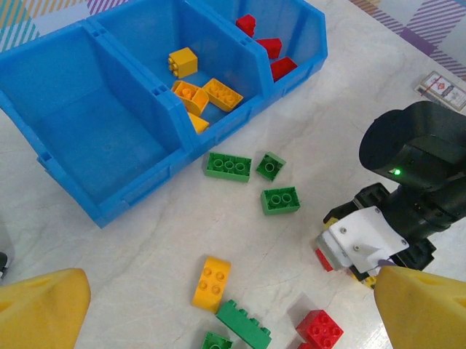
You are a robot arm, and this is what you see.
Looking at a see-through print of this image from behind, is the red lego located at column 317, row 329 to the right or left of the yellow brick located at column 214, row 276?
left
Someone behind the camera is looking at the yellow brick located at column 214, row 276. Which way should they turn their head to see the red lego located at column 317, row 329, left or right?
right
